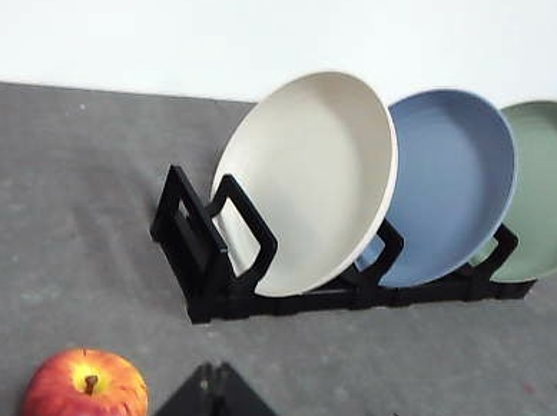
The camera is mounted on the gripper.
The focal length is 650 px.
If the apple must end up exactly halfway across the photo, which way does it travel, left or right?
right
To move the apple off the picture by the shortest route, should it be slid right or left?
left
